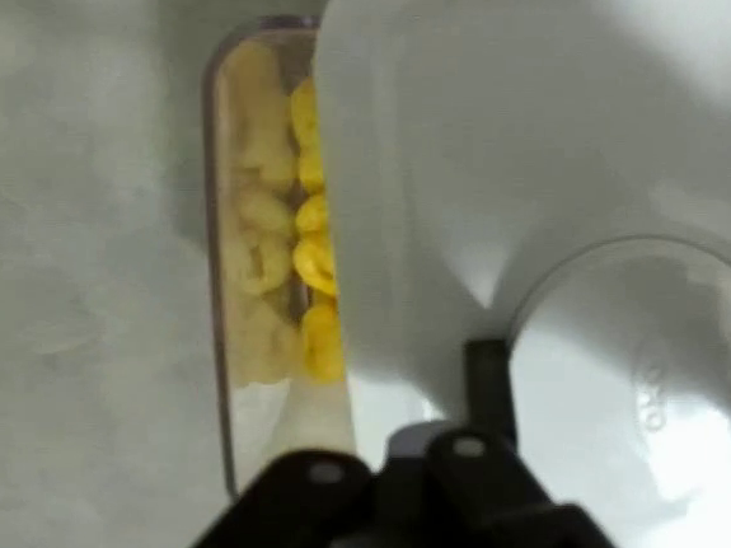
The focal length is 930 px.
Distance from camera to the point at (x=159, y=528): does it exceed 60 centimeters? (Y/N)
N.

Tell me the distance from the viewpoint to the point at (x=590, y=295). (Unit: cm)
15.1 centimeters.

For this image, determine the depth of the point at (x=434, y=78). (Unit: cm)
15.4 centimeters.

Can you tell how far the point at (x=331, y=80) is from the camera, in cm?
15.5 centimeters.

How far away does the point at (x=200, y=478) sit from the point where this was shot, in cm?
44.7 centimeters.

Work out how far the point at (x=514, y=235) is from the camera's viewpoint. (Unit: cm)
15.9 centimeters.

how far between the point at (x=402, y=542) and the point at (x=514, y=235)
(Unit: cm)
6.3 centimeters.

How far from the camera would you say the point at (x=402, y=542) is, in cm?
11.4 centimeters.

